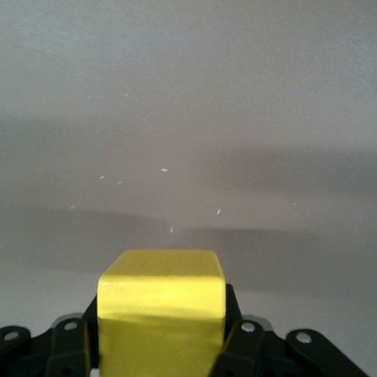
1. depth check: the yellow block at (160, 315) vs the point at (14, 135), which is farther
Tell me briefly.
Looks like the point at (14, 135).
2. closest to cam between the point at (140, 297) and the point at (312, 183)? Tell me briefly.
The point at (140, 297) is closer.
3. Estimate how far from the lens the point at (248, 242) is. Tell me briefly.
22.6 centimeters.
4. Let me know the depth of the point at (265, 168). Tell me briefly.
Estimated at 20.7 centimeters.
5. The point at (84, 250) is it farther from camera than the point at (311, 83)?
Yes.
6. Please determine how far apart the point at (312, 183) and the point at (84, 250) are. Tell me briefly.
Around 17.9 centimeters, point to point.
